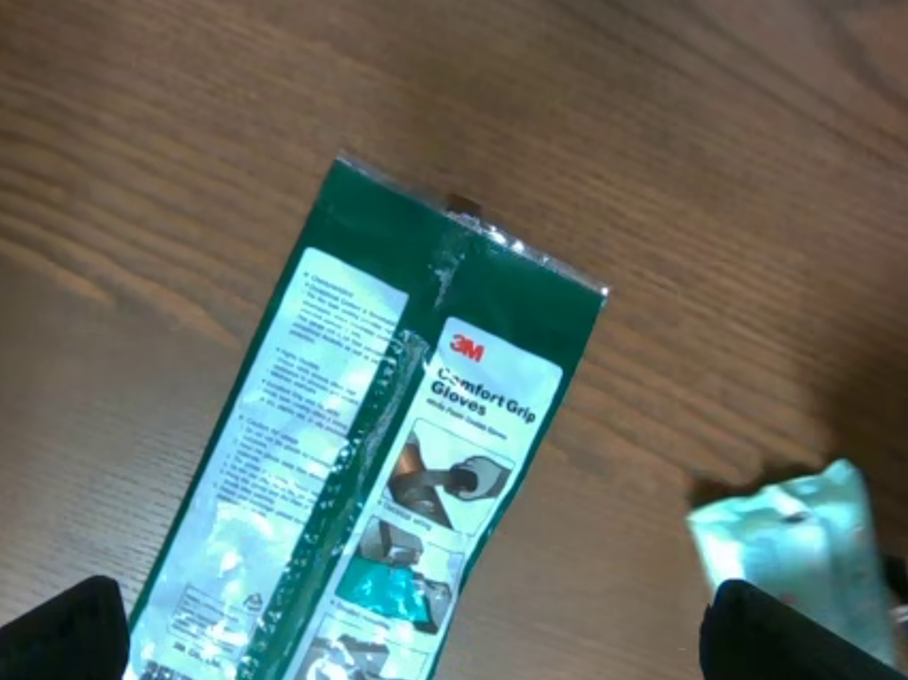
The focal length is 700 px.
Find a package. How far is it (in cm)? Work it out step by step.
Pixel: (416, 350)
Edges: (210, 446), (469, 566)
Apparent span = √((469 − 210)² + (566 − 446)²) = 285 px
Physical span ≈ 12.8 cm
Depth = focal length × physical span / apparent span = 700 × 12.8 / 285 = 31.4 cm
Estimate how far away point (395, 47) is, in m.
0.314
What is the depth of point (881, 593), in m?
0.332
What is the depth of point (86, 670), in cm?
8.9
